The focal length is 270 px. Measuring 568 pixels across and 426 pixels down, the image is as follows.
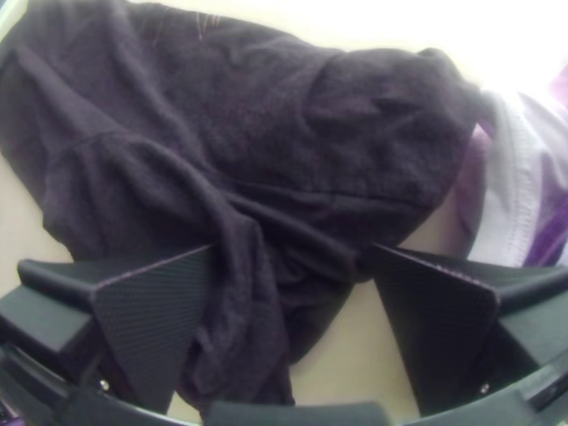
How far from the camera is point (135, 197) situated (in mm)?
120

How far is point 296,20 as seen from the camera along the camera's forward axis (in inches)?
6.20

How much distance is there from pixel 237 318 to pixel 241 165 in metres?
0.069

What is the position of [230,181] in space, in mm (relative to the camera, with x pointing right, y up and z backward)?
(-25, 15, -127)

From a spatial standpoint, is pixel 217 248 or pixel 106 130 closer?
pixel 217 248

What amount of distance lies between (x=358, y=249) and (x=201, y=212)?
69 millimetres

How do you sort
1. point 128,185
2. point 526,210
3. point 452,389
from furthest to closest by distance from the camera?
point 128,185 → point 526,210 → point 452,389

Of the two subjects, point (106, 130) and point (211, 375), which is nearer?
point (211, 375)

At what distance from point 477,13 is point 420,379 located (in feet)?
0.892

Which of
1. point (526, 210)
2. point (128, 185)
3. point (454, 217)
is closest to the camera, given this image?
point (526, 210)

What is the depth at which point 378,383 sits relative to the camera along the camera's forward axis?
14.5 centimetres

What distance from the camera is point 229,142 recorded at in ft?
0.420

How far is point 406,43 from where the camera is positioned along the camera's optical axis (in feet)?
0.490

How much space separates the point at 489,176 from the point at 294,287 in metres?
0.108

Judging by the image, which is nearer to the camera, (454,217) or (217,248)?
(217,248)

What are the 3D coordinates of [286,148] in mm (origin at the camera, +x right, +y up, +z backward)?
(1, 29, -120)

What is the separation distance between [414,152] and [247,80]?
9.5 centimetres

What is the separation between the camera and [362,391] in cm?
14.6

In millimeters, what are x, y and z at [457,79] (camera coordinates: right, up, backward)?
(89, 66, -105)

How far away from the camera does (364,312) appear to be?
0.148m

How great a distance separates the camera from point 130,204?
12.2 cm

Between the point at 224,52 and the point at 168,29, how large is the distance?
0.061 meters

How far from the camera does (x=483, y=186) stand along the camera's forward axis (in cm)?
10.9
